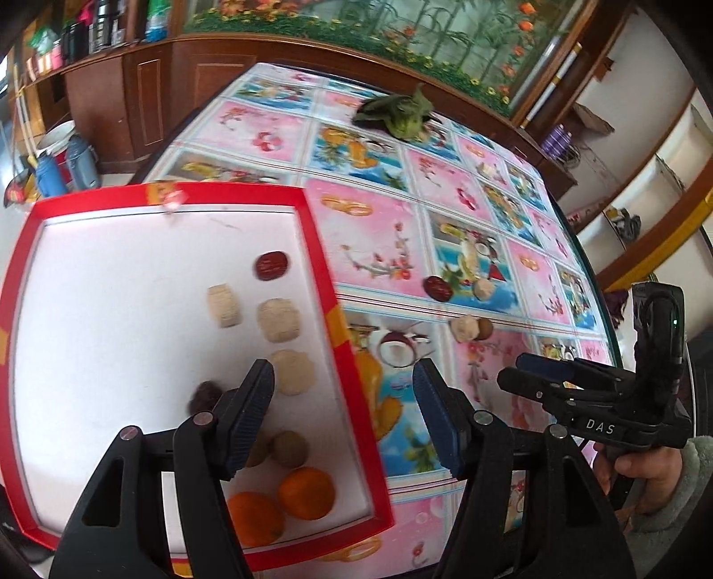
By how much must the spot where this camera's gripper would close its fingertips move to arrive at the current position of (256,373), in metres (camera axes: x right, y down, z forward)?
(-0.035, -0.001, -0.026)

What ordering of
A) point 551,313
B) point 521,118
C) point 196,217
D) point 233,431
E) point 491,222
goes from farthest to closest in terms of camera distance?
point 521,118 → point 491,222 → point 551,313 → point 196,217 → point 233,431

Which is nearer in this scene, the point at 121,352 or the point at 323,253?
the point at 121,352

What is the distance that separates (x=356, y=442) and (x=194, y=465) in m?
0.124

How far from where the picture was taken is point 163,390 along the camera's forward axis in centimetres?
13.2

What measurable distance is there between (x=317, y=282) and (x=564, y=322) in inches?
14.83

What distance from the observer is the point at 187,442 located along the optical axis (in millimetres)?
63

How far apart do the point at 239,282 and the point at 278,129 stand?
241mm

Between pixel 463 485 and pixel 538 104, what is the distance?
1.882 meters

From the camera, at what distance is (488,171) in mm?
471

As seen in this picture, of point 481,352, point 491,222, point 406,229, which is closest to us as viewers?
point 481,352

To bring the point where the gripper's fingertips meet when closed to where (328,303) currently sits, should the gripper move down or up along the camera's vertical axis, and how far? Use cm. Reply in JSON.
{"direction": "up", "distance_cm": 2.7}

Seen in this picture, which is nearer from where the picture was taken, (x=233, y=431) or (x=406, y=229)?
(x=233, y=431)

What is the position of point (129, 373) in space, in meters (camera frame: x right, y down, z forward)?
(-0.133, 0.051, 0.127)

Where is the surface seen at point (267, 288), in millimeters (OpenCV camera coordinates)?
(-55, -2, 193)

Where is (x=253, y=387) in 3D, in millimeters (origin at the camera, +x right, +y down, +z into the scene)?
(-34, 36, 96)

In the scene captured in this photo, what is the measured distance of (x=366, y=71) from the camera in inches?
36.58

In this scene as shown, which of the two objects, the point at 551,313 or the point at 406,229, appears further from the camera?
the point at 551,313

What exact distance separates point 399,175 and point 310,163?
0.398 ft

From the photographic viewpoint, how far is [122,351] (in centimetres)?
13.1

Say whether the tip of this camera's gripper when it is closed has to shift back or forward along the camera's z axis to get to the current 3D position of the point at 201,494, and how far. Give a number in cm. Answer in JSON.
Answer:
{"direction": "back", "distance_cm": 8.4}

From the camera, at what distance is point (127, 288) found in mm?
150

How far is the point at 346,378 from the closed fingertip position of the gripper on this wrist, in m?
0.043

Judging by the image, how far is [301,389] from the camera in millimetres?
155

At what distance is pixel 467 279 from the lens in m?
0.278

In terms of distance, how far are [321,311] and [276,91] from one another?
42.2 cm

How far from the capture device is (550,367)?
18.6 centimetres
